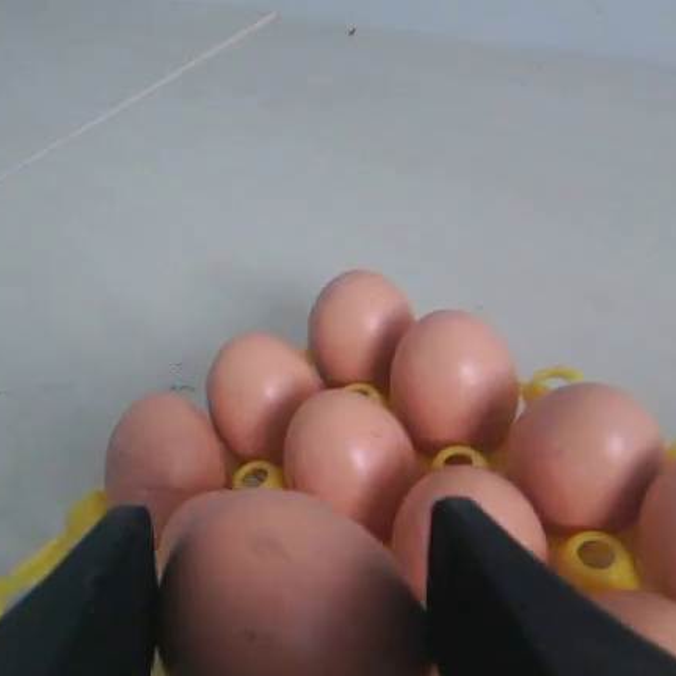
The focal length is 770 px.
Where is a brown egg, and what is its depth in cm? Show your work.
Location: (584, 454)
Edge pixels: (547, 526), (616, 389)
Size in the image = sqrt((616 - 547)^2 + (526 - 389)^2) = 153 px
True size: about 4.4 cm
Depth = focal length * true size / size in the image = 770 * 4.4 / 153 = 22.1 cm
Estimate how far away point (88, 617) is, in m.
0.09
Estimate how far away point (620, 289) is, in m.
0.35
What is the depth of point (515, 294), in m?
0.37
